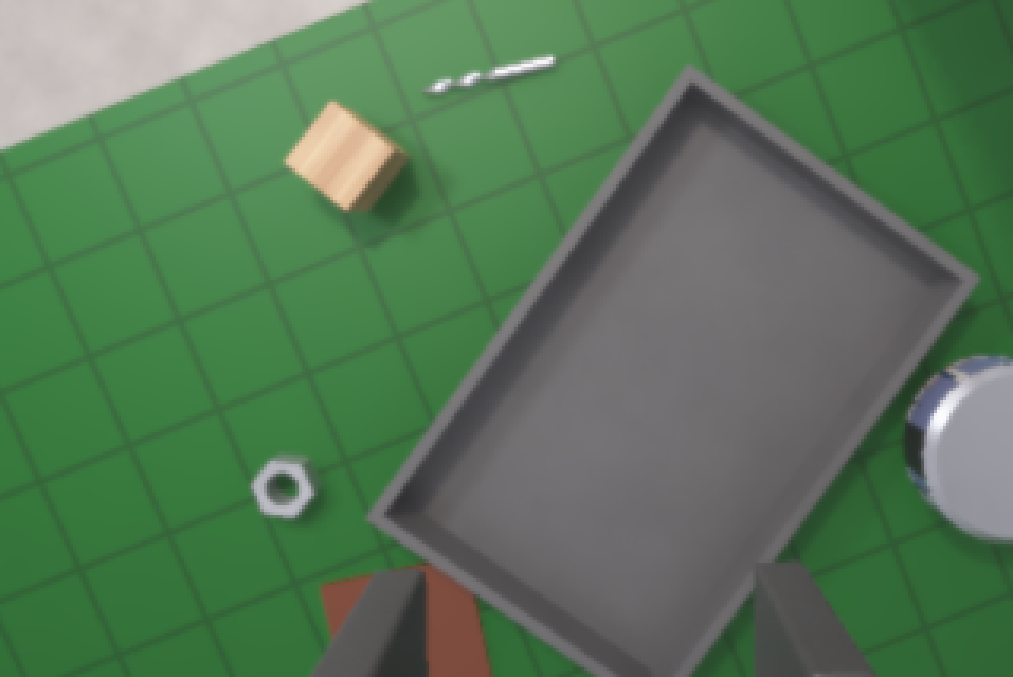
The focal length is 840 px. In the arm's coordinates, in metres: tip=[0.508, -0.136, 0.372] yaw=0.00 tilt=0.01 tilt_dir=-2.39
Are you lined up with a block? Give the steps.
Block: at (347, 157)
Spot straight below the gripper: (594, 348)
Offset right in the image ≈ -0.109 m
Offset up in the image ≈ 0.091 m
Image right, in the arm's axes = (cos(yaw), sin(yaw)) = (cos(0.00), sin(0.00)) = (1.000, 0.000)
Image up, in the arm's axes = (-sin(yaw), cos(yaw)) = (0.000, 1.000)
Move = offset right * image right + offset up * image up = -0.109 * (1.000, 0.000) + 0.091 * (0.000, 1.000) = (-0.109, 0.091) m
New position = tip + move = (0.508, -0.136) + (-0.109, 0.091) = (0.399, -0.045) m
Distance to move = sqrt((-0.109)^2 + 0.091^2) = 0.142 m
Lined up (within 0.02 m)? 0.142 >= 0.02, so no
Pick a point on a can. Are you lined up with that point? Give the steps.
Can: at (1005, 449)
Spot straight below the gripper: (594, 348)
Offset right in the image ≈ 0.189 m
Offset up in the image ≈ -0.043 m
Image right, in the arm's axes = (cos(yaw), sin(yaw)) = (cos(0.00), sin(0.00)) = (1.000, 0.000)
Image up, in the arm's axes = (-sin(yaw), cos(yaw)) = (0.000, 1.000)
Move = offset right * image right + offset up * image up = 0.189 * (1.000, 0.000) + (-0.043) * (0.000, 1.000) = (0.189, -0.043) m
New position = tip + move = (0.508, -0.136) + (0.189, -0.043) = (0.697, -0.179) m
Distance to move = sqrt(0.189^2 + (-0.043)^2) = 0.194 m
Lined up (within 0.02 m)? 0.194 >= 0.02, so no
